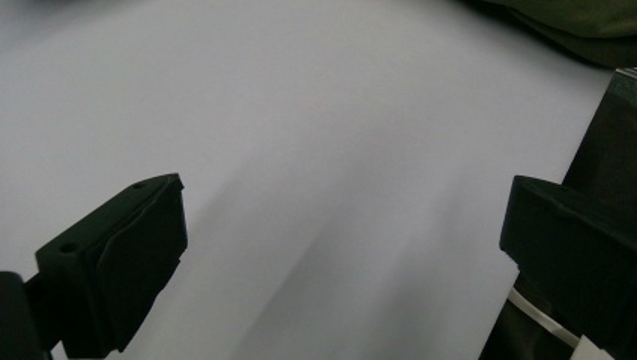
Q1. How far back from the lens is the spot at column 350, row 306?
A1. The camera sees the spot at column 350, row 306 at a depth of 13.6 centimeters.

Q2. Measure how far the spot at column 404, row 312 and the spot at column 343, row 324 are from each other.
A2. The real-world distance between the spot at column 404, row 312 and the spot at column 343, row 324 is approximately 2.6 centimeters.

Q3. How far is the spot at column 343, row 324 from me, looking through this camera?
A3. The distance between the lens and the spot at column 343, row 324 is 13.4 centimeters.

Q4. how far apart the spot at column 480, row 293 and the spot at column 241, row 303
A4. The Euclidean distance from the spot at column 480, row 293 to the spot at column 241, row 303 measures 10.1 centimeters.

Q5. Let me check the distance from the spot at column 350, row 306 to the spot at column 340, row 323.
A5. The vector from the spot at column 350, row 306 to the spot at column 340, row 323 has a length of 0.8 centimeters.

Q6. How far from the camera would you say the spot at column 208, row 326 is?
A6. The depth of the spot at column 208, row 326 is 13.5 centimeters.

Q7. So how far away from us is the spot at column 241, row 303 in this picture?
A7. In this image, the depth of the spot at column 241, row 303 is roughly 13.8 centimeters.

Q8. How far away from the viewer does the spot at column 340, row 323 sit?
A8. The scene depth at the spot at column 340, row 323 is 13.4 centimeters.

